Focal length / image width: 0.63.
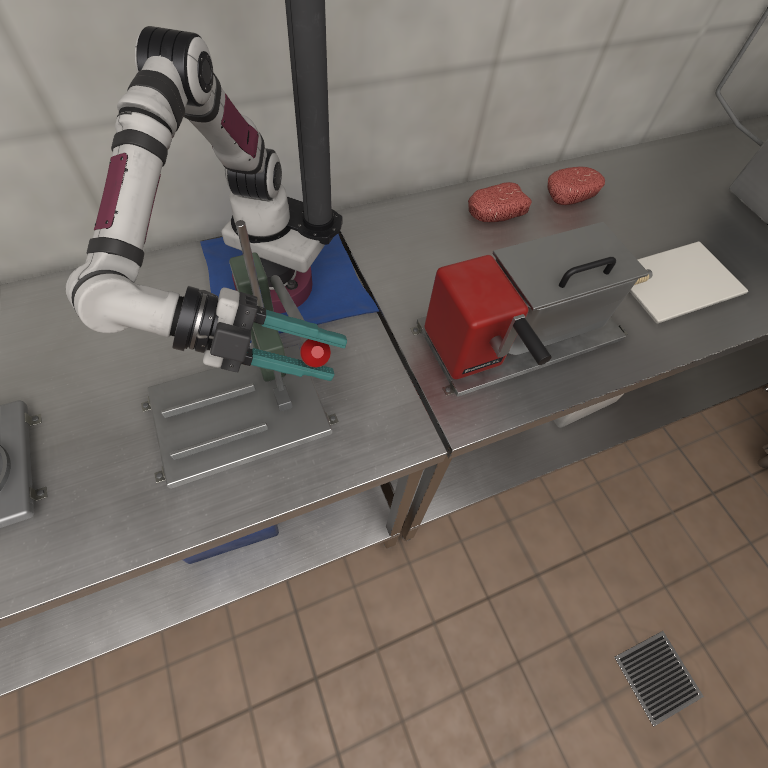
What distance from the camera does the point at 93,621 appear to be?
1.357m

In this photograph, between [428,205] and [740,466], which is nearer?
[428,205]

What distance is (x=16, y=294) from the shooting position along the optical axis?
3.438 feet

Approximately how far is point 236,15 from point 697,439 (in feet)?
6.927

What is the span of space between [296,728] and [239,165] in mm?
1497

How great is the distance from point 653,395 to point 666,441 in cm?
26.1

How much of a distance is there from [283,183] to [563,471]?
144.3 cm

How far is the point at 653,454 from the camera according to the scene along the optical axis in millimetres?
1959

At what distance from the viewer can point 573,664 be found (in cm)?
155.8

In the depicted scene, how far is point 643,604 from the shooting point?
166.5 centimetres

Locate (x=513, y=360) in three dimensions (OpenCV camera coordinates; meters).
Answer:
(0.271, -0.049, 1.027)

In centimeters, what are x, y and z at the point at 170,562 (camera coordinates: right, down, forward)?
(-35.9, 30.1, 82.6)

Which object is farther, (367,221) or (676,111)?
(676,111)

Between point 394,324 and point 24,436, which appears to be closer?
point 24,436

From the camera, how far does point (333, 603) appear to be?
1.603m

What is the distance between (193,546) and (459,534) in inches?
44.64

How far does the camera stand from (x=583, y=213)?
1.306 metres

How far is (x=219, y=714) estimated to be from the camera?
1431mm

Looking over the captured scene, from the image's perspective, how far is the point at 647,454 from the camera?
1957 millimetres

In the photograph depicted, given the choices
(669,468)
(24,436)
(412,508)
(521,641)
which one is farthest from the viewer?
(669,468)

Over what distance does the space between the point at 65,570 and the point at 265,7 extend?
38.81 inches

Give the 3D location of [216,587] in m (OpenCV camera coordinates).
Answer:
(-0.485, 0.590, 1.422)

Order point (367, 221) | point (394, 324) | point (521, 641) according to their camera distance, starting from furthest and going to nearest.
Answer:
point (521, 641) → point (367, 221) → point (394, 324)
